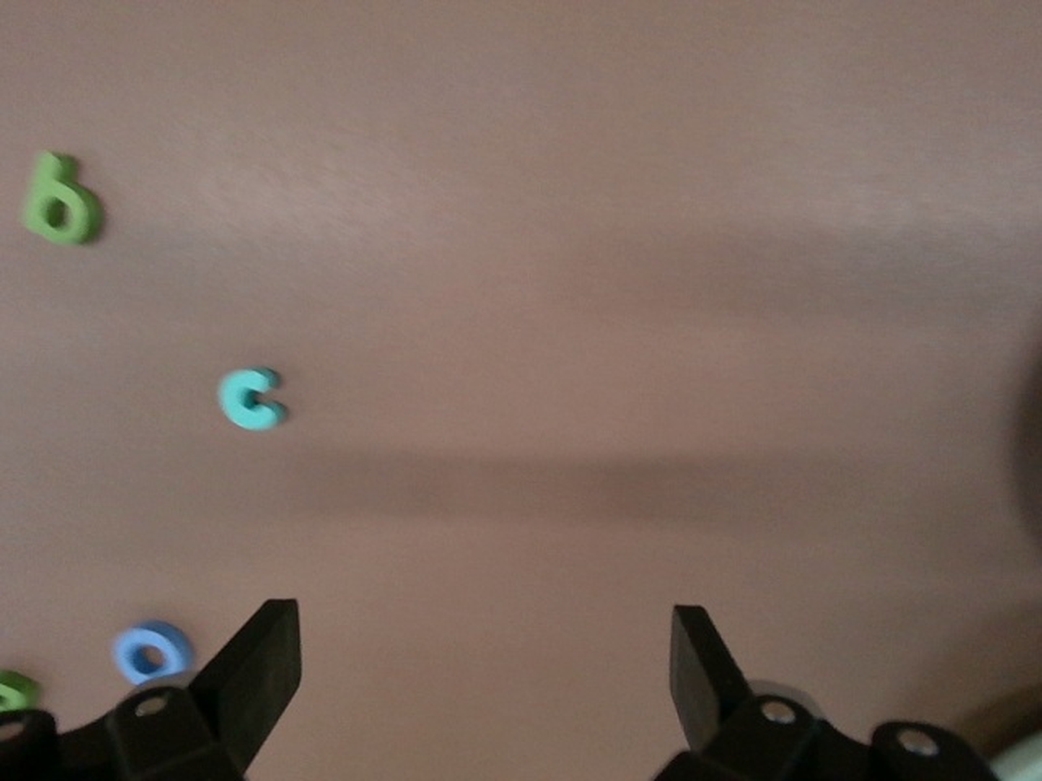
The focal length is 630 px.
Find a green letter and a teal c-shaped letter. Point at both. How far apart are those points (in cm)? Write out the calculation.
Green letter: pixel (62, 210), depth: about 25.2 cm
Teal c-shaped letter: pixel (248, 410), depth: about 25.9 cm
Gap across the image: about 10.8 cm
Depth gap = 25.9 - 25.2 = 0.7 cm
Distance = sqrt(gap across the image^2 + depth gap^2) = sqrt(10.8^2 + 0.7^2) = 10.8 cm
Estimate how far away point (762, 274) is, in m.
0.24
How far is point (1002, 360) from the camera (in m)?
0.24
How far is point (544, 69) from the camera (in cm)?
22.7
